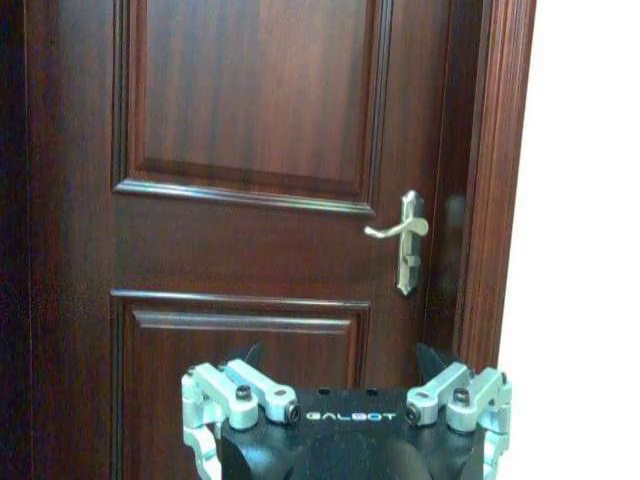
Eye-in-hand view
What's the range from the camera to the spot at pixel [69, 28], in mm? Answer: 487 millimetres
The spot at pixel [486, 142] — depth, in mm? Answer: 509 millimetres
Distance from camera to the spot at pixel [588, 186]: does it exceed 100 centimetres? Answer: no
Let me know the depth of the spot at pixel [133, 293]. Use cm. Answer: 53.4 centimetres
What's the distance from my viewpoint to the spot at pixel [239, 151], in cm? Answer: 54.8 centimetres
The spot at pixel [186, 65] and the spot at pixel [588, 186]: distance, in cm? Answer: 69.5 centimetres
